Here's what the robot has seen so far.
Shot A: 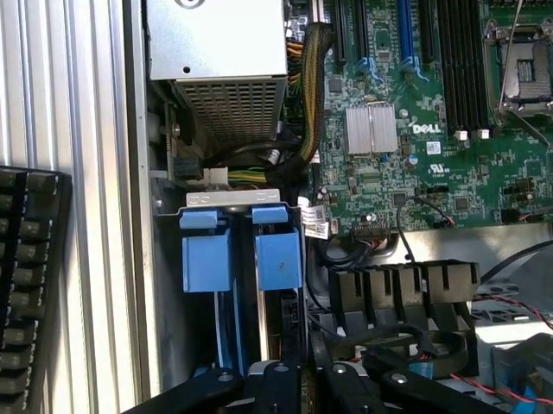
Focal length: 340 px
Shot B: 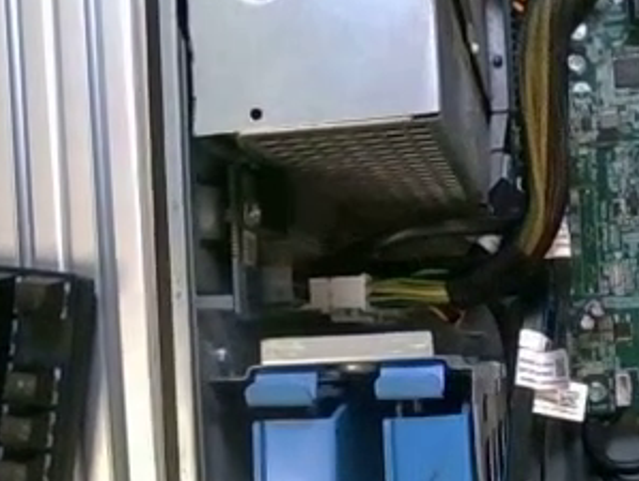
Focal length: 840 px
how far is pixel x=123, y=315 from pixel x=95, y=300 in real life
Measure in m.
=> Around 0.014 meters
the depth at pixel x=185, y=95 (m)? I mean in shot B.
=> Around 0.220 meters
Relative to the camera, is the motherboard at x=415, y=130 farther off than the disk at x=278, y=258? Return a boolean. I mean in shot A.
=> True
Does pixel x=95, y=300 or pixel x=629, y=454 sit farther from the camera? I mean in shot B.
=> Pixel x=95, y=300
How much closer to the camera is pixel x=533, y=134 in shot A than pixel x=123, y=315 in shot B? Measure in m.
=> 0.129 meters
